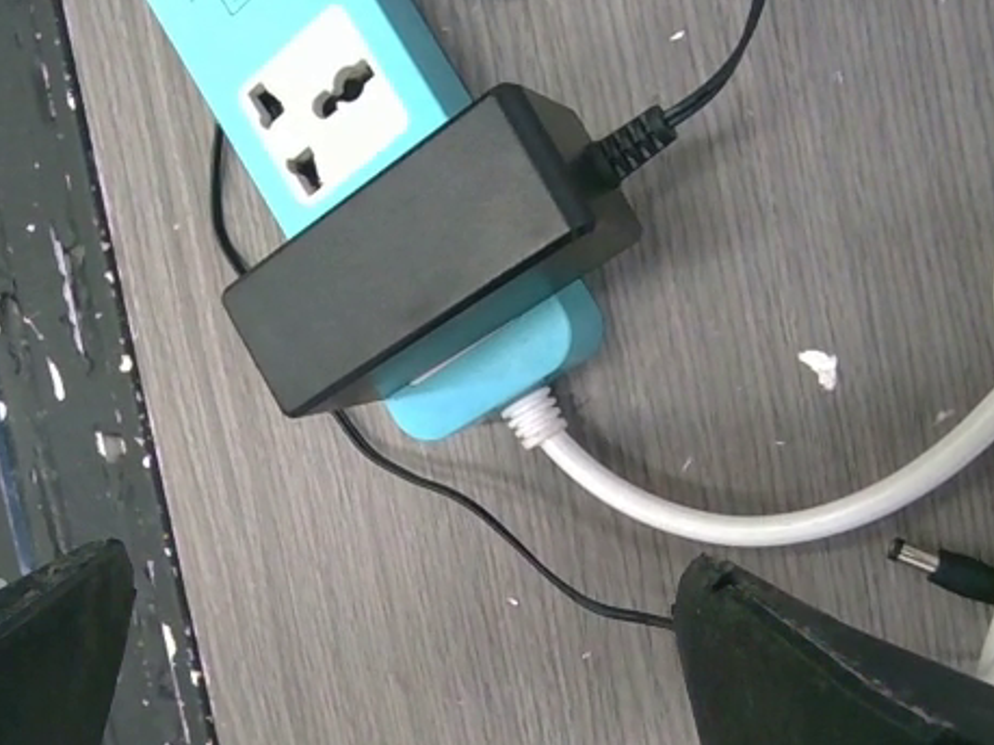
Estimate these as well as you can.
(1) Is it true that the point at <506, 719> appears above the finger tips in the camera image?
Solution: no
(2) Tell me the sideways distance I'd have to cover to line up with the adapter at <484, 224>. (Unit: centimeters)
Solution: 1.5 cm right
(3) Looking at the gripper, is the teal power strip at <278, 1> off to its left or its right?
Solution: left
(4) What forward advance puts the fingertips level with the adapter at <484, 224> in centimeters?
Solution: 5.1 cm
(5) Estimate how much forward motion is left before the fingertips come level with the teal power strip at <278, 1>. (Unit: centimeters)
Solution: 13.5 cm
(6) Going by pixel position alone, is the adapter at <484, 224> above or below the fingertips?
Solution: above
